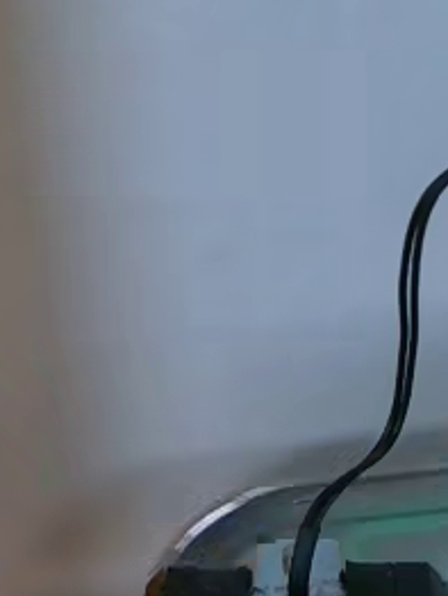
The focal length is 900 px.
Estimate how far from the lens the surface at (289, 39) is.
21.2 cm
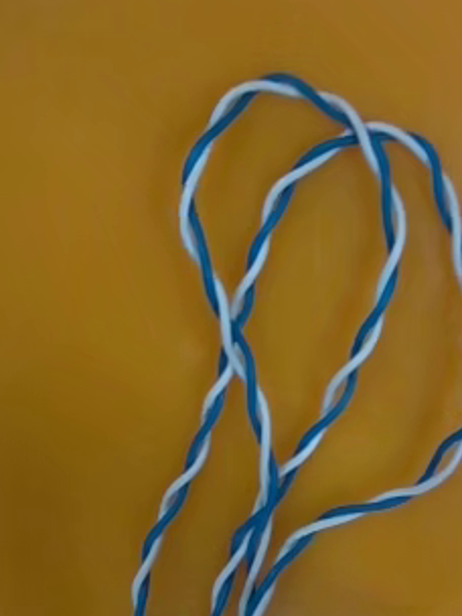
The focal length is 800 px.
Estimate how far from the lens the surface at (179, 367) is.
10.4 cm
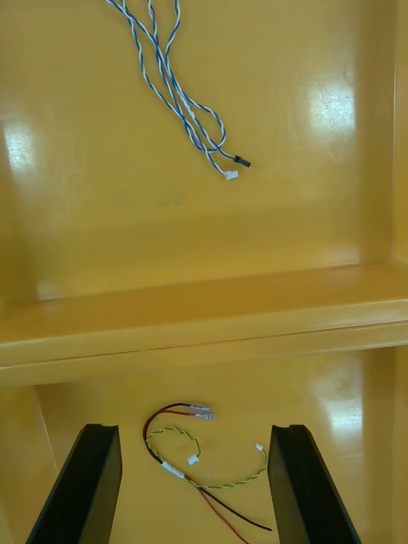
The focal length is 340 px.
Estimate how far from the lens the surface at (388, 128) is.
23.1 cm
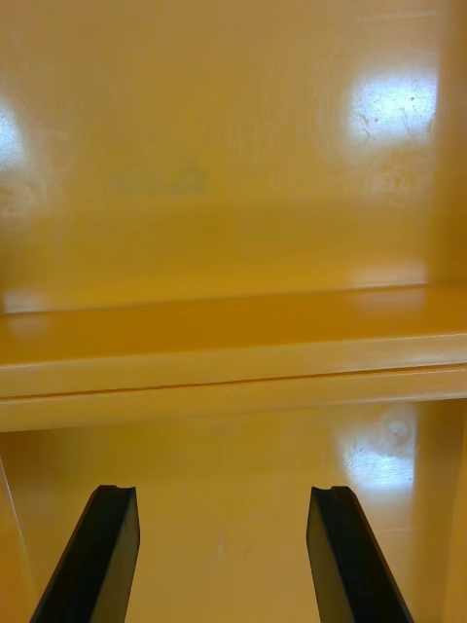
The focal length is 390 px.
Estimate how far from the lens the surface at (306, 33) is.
18.3 cm
